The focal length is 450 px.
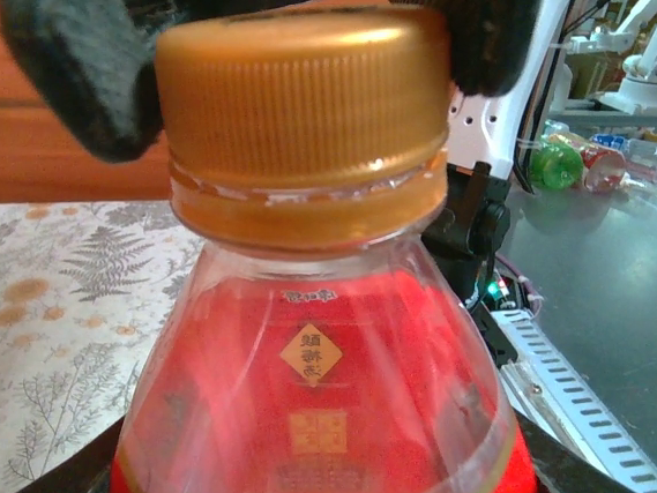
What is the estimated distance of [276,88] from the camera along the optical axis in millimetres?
52

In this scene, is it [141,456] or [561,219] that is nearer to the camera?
[141,456]

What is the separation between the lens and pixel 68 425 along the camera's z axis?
31.9 centimetres

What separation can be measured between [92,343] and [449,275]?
1.073 ft

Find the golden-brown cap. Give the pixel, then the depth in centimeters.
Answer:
[300, 83], 5.2 centimeters

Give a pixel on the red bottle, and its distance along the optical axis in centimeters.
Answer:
(313, 428), 6.4 centimeters

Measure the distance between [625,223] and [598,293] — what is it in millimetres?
216

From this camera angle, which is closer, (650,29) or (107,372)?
(107,372)

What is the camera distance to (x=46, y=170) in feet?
2.07

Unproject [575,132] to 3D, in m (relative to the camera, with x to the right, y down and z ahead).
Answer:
(0.588, -0.272, 1.083)

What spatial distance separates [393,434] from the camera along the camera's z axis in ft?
0.21

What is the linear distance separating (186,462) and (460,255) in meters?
0.37

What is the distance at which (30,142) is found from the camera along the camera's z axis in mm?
608

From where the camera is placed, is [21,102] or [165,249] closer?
[165,249]

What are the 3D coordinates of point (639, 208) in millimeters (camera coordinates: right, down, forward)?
(476, -58, 699)

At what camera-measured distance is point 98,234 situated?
0.54 m

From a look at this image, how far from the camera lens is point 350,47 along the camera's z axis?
5.1cm

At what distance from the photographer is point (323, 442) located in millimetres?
63

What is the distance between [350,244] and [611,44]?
128.4 cm
